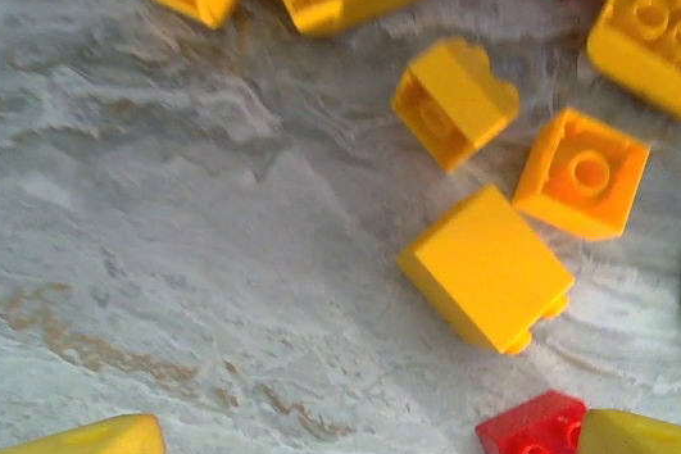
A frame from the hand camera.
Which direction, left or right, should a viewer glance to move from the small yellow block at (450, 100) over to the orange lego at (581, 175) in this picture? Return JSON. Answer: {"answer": "right"}
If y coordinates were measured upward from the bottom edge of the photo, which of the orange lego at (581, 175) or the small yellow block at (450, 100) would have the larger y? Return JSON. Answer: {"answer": "the small yellow block"}
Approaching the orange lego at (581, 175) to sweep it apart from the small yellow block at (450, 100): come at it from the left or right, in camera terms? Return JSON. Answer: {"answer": "left"}
